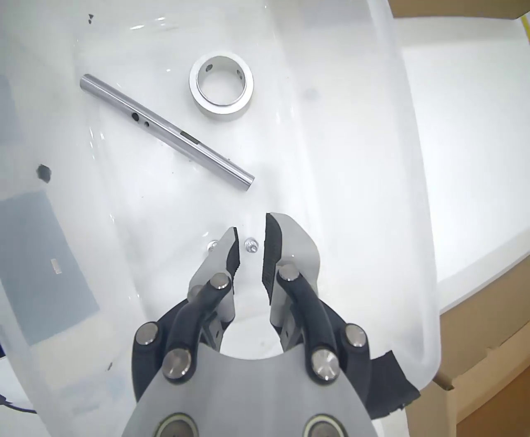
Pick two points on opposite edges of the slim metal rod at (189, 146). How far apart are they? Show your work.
Real size ~ 16.5 cm
Edge pixels: (82, 76), (249, 185)
Apparent size = sqrt((249 - 82)**2 + (185 - 76)**2) = 199 px
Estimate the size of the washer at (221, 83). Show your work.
Real size ~ 5.3 cm
Edge pixels: (212, 53), (232, 119)
Apparent size = sqrt((232 - 212)**2 + (119 - 53)**2) = 69 px
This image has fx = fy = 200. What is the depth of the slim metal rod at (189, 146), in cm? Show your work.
Depth = focal length * real size / apparent size = 200 * 16.5 / 199 = 16.6 cm
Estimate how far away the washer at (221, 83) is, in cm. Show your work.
Depth = focal length * real size / apparent size = 200 * 5.3 / 69 = 15.4 cm
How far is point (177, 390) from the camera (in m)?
0.051
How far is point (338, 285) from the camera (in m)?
0.202
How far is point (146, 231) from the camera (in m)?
0.175
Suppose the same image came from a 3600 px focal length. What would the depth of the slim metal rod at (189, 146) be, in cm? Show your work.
Depth = focal length * real size / apparent size = 3600 * 16.5 / 199 = 298.5 cm
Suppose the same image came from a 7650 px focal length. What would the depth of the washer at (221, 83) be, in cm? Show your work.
Depth = focal length * real size / apparent size = 7650 * 5.3 / 69 = 587.6 cm
